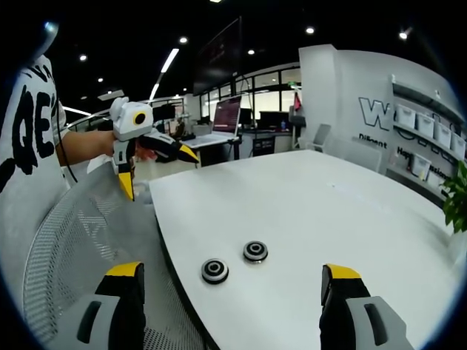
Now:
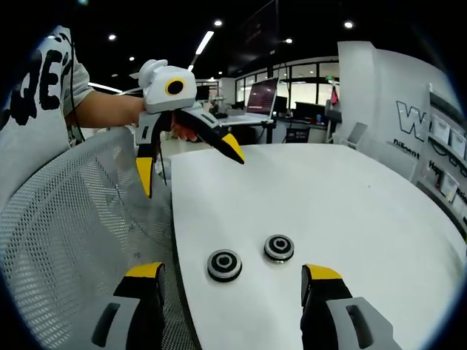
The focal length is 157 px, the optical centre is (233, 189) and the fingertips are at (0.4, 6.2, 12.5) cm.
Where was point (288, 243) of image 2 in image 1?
[261, 246]
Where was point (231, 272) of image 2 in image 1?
[221, 275]
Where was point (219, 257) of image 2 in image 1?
[210, 265]
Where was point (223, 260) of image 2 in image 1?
[213, 266]
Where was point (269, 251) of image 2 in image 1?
[247, 255]
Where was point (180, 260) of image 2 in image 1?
[176, 270]
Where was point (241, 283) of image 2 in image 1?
[230, 283]
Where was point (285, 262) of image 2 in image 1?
[262, 261]
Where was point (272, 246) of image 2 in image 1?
[249, 250]
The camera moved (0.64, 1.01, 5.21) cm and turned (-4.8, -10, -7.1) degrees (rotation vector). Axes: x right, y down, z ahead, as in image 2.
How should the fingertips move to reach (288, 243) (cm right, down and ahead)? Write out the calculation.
Same point in image 1: (261, 246)
Lens distortion: small
Corrected for the turn = (261, 246) rotated by (4.8, 10, 7.1) degrees = (282, 238)
Parallax in x = 282 − 288 = -6 px, too small to triangulate
Depth by eye ≈ 20.2 cm
Right of the camera ≈ 7.7 cm
Down from the camera ≈ 7.6 cm
From the fingertips = (right, down, depth) − fingertips = (7.7, 7.6, 20.2) − (0.4, 6.2, 12.5) = (7.3, 1.4, 7.7) cm
Between the fingers? no
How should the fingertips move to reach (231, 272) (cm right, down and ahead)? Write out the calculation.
Same point in image 1: (221, 275)
Lens distortion: too large to triangulate
Depth by eye ≈ 16.5 cm
Right of the camera ≈ -0.2 cm
Down from the camera ≈ 9.8 cm
From the fingertips = (right, down, depth) − fingertips = (-0.2, 9.8, 16.5) − (0.4, 6.2, 12.5) = (-0.6, 3.6, 4.0) cm
Between the fingers? no
